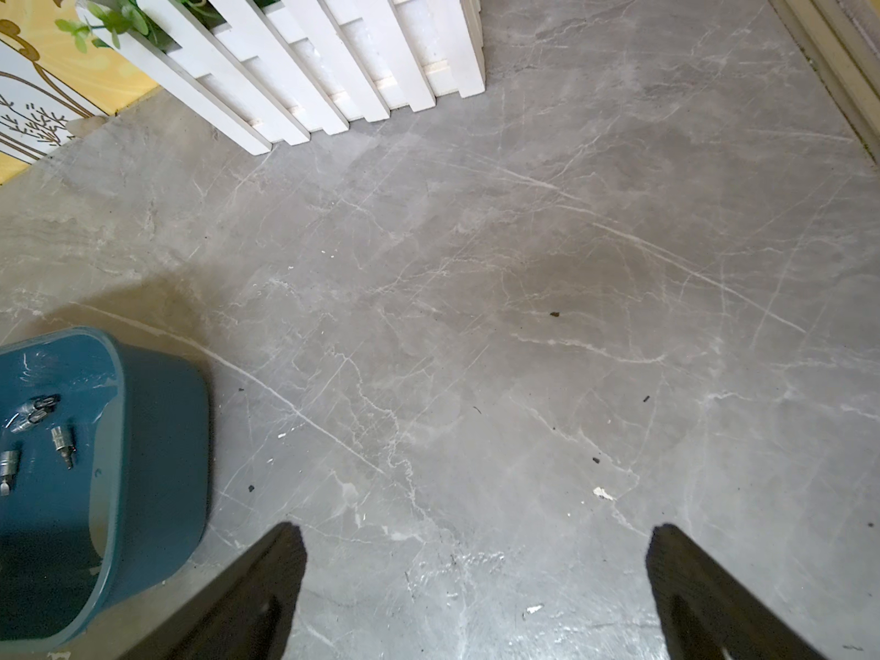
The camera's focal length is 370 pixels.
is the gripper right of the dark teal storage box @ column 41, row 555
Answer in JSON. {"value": true}
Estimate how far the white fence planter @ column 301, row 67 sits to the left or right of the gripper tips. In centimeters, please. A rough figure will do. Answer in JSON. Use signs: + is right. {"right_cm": -11}
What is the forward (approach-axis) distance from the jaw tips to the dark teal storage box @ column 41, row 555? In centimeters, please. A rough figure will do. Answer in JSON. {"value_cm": 12}
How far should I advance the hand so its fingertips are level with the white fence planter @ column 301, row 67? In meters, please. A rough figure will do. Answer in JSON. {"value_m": 0.22}
